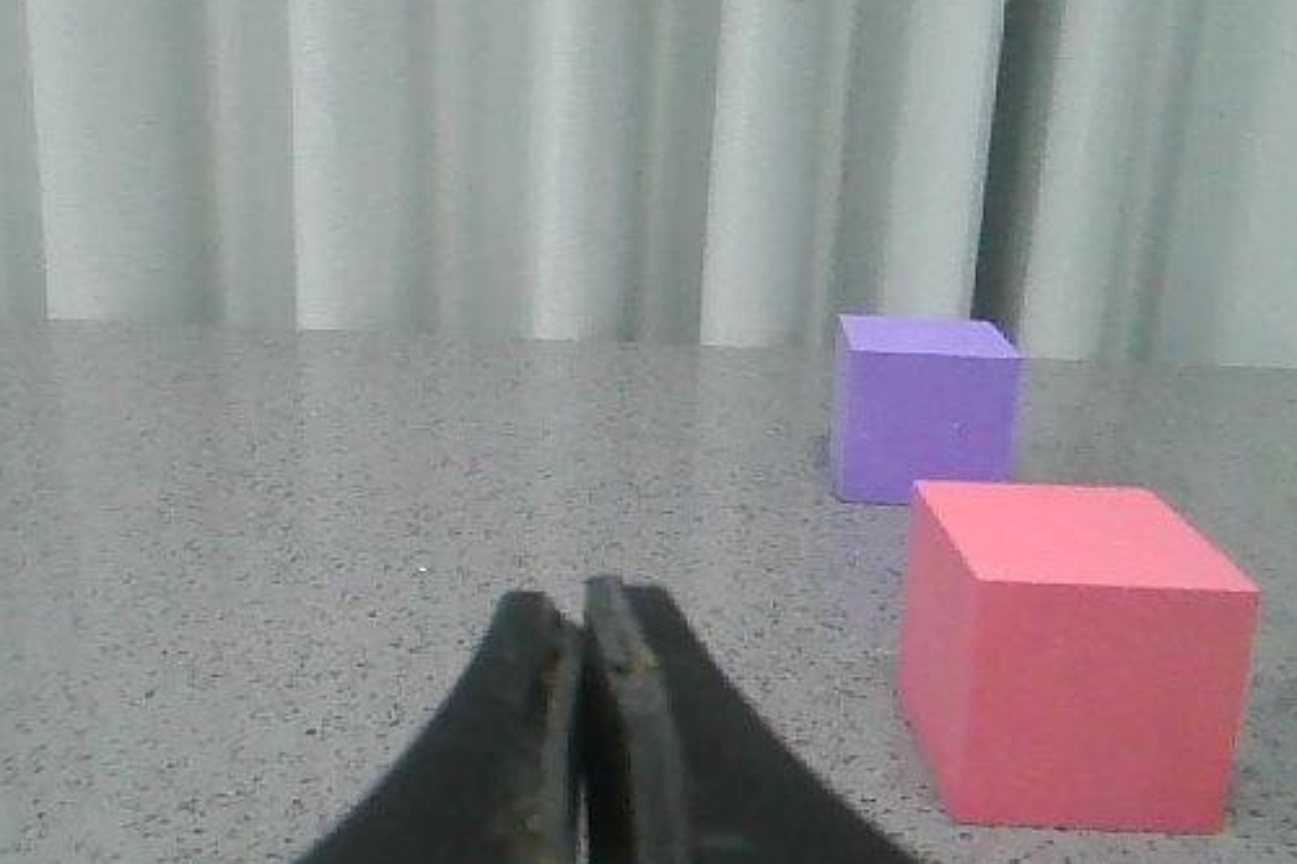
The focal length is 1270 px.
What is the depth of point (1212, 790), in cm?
28.5
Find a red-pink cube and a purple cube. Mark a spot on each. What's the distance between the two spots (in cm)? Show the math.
Red-pink cube: at (1075, 655), depth: about 27.7 cm
Purple cube: at (924, 387), depth: about 46.7 cm
Gap in the image plane: about 6.0 cm
Depth gap = 46.7 - 27.7 = 19.0 cm
Distance = sqrt(gap in the image plane^2 + depth gap^2) = sqrt(6.0^2 + 19.0^2) = 19.9 cm
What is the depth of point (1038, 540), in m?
0.294
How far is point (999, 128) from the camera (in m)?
0.700
